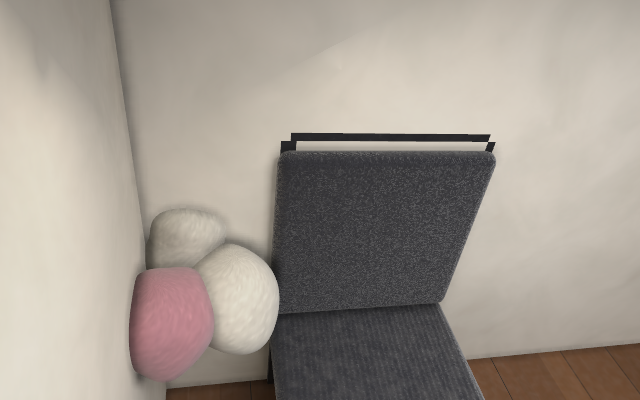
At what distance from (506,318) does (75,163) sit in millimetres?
2098

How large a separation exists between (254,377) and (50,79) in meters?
1.835

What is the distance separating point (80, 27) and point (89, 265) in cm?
46.5

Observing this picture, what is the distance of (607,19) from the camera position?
4.782 feet

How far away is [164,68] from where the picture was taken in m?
1.312

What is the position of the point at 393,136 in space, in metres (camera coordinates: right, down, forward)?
(0.242, -0.209, 1.579)

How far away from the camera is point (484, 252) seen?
2.014 m

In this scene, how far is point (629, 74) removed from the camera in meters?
1.595

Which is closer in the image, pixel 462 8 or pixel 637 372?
pixel 462 8

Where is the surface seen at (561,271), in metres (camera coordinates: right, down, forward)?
(1.101, 0.326, 2.190)

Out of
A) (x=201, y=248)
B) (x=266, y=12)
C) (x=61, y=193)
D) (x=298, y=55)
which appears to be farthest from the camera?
(x=201, y=248)

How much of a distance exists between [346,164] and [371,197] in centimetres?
17.0

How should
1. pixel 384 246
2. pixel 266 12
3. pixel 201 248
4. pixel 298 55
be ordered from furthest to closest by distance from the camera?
1. pixel 384 246
2. pixel 201 248
3. pixel 298 55
4. pixel 266 12

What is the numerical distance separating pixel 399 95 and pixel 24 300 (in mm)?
1160

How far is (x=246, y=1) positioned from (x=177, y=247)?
808mm

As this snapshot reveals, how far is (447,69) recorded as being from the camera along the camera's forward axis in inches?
57.68

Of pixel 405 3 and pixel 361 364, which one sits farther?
pixel 361 364

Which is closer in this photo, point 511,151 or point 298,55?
point 298,55

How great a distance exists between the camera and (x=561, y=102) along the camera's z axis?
1615 mm

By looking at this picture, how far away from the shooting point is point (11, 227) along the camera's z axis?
603 mm

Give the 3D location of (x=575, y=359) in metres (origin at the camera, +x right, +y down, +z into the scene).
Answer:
(1.377, 0.859, 2.588)

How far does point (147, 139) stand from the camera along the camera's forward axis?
1.431 m

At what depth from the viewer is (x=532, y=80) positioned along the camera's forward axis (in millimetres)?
1542
